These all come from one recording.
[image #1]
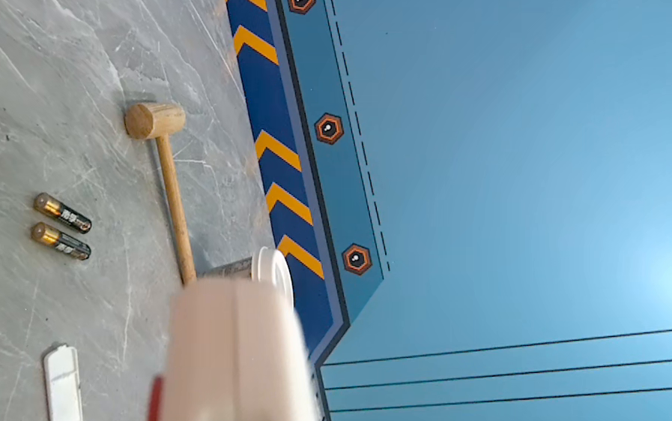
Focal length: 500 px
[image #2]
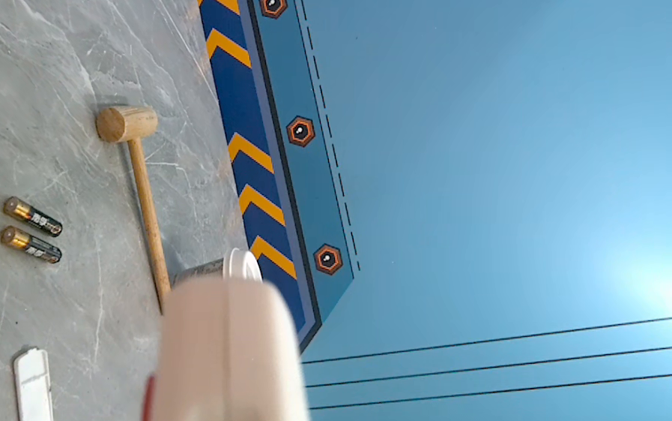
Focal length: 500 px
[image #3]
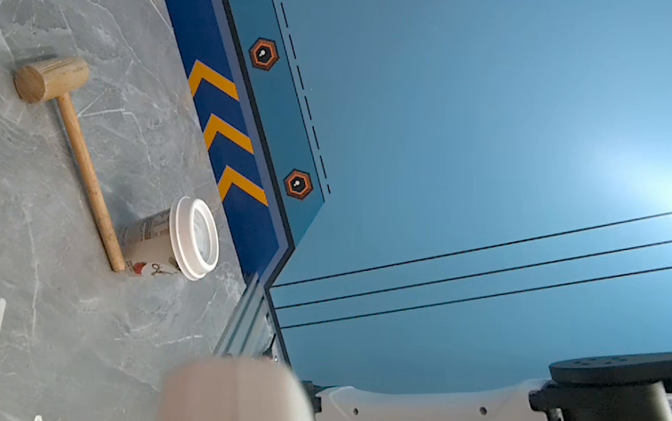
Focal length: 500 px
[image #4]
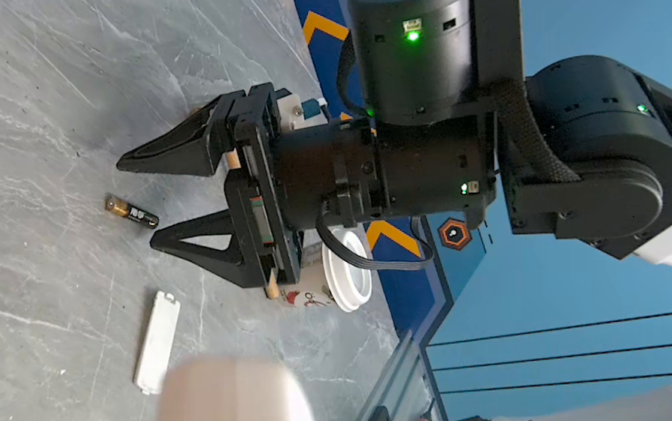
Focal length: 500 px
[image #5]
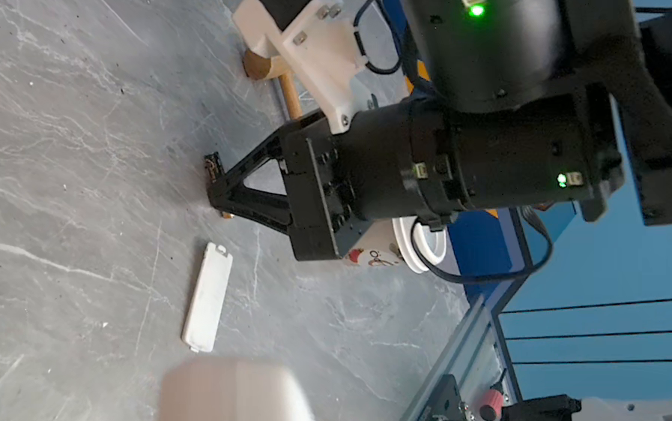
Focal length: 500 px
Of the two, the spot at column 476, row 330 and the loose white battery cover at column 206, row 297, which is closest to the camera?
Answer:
the loose white battery cover at column 206, row 297
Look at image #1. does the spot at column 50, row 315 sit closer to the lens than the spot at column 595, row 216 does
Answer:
yes
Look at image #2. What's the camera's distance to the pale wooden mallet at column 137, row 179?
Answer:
around 0.418m
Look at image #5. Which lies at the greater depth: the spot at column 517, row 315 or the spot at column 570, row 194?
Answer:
the spot at column 517, row 315
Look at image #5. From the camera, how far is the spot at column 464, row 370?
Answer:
around 0.690m
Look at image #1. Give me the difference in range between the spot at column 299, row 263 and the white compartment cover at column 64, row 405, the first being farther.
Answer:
around 0.579m
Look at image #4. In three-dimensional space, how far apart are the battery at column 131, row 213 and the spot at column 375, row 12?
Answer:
around 0.207m
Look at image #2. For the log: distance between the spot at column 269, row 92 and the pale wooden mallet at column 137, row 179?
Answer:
around 0.427m
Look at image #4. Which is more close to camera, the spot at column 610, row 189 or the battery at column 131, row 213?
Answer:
the spot at column 610, row 189
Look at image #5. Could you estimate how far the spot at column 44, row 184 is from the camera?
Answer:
around 0.225m
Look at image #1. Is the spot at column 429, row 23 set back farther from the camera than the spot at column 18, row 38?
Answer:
yes
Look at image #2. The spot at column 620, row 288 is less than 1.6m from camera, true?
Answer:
yes
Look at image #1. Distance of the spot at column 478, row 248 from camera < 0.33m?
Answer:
no
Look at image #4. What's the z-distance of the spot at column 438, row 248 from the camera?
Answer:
around 0.839m
